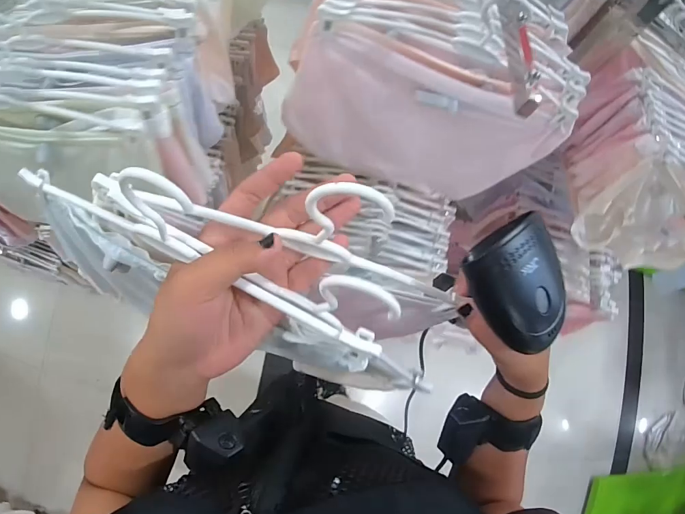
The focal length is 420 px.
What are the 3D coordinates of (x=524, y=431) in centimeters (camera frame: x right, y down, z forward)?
(16.5, 15.1, 32.4)

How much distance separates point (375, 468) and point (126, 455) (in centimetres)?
19.1

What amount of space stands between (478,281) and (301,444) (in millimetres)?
177

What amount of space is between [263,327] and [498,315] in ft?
0.470

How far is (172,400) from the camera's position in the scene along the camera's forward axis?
9.25 inches

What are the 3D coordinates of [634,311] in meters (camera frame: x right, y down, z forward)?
(1.600, 0.282, 1.860)

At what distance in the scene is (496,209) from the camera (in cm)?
78.3

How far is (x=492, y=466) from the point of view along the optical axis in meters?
0.344

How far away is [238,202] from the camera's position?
0.786 ft

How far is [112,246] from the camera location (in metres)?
0.255

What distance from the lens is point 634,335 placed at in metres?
1.855

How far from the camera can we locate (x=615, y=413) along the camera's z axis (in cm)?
172.9

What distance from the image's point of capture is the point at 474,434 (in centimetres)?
33.5

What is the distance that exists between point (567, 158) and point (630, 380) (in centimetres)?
189.9

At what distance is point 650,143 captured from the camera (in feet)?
1.312

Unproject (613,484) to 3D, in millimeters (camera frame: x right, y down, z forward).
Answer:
(1429, 1129, 1579)

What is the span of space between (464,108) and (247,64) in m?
0.484
